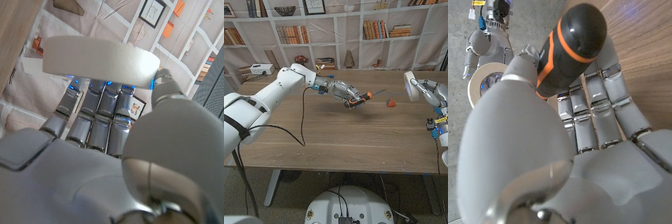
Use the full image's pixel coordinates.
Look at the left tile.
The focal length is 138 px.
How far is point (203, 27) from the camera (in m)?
0.67
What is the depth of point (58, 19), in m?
0.56
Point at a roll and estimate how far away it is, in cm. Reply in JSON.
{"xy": [99, 59], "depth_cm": 9.2}
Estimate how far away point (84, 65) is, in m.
0.09
